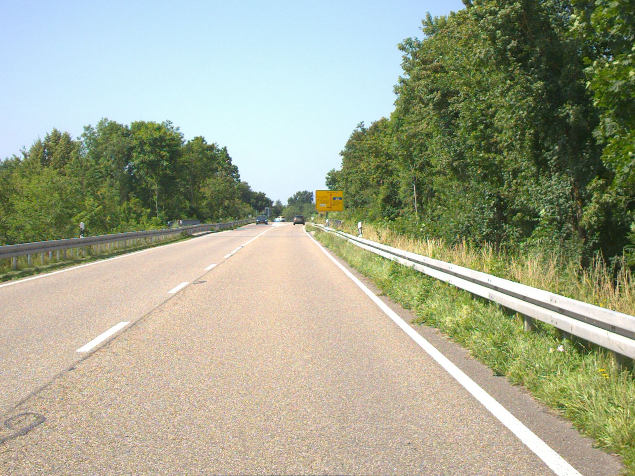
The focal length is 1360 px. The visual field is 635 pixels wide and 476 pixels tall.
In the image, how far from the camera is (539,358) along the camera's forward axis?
11.8m

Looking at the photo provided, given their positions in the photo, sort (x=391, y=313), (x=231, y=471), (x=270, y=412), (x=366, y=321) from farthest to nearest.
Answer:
(x=391, y=313) > (x=366, y=321) > (x=270, y=412) > (x=231, y=471)

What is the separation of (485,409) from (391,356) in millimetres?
3978

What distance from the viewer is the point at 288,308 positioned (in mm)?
21923

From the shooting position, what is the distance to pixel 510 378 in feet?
41.6

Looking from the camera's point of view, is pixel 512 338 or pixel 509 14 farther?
pixel 509 14

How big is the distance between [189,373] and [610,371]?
421 cm

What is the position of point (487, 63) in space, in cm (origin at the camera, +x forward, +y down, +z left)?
(3793, -483, -474)

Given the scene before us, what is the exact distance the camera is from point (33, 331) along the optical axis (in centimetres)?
1760

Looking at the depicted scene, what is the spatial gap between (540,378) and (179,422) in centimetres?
342

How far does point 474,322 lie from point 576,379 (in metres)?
5.52

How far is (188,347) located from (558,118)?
17434 millimetres

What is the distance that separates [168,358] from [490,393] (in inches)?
160

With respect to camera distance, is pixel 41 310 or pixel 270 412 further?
pixel 41 310

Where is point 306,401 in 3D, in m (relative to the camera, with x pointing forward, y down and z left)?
(11.22, 1.34, 0.09)

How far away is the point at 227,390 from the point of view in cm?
1184

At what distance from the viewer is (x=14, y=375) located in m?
12.9

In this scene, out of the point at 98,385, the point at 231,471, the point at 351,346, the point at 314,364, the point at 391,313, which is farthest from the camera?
the point at 391,313

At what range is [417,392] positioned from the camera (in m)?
11.8

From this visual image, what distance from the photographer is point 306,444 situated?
909cm

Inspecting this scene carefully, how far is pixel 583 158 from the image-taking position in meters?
30.6

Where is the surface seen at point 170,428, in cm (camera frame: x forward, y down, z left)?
(971, 136, 106)

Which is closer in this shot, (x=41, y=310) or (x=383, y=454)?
(x=383, y=454)
